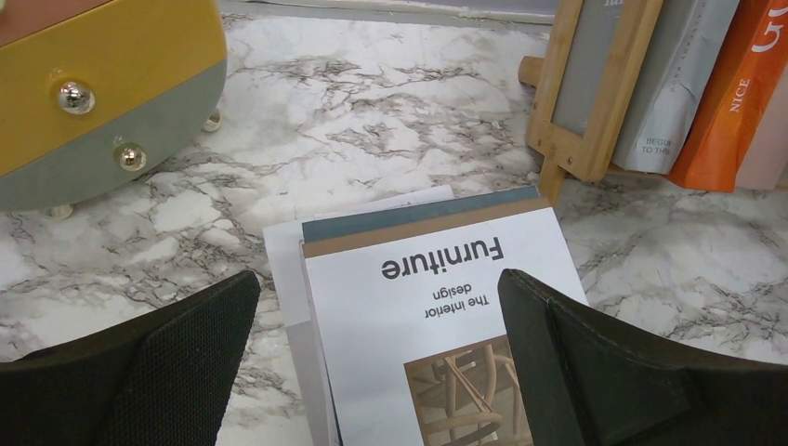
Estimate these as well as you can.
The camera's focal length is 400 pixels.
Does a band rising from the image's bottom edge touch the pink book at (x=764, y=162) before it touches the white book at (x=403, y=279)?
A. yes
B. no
B.
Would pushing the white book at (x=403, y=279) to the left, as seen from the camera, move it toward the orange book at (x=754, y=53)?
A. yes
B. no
B.
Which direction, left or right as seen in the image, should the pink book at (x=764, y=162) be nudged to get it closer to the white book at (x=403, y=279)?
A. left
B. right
A.
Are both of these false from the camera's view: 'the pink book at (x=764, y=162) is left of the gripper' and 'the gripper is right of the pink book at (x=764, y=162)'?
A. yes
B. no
A.
